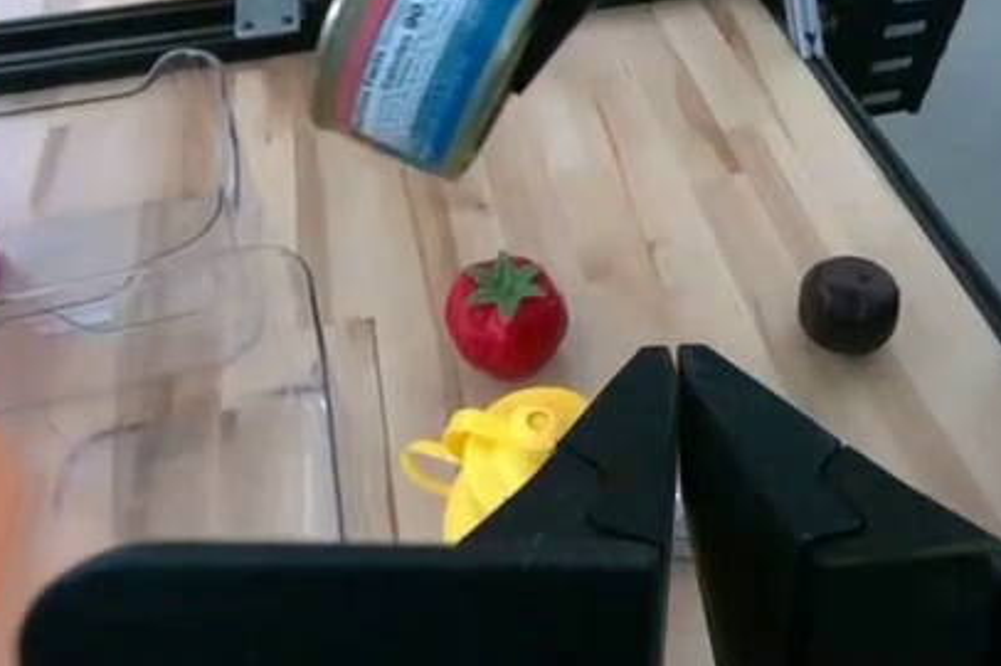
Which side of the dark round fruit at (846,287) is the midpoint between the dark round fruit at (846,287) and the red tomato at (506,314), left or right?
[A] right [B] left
B
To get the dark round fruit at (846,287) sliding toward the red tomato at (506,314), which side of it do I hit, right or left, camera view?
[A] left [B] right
B
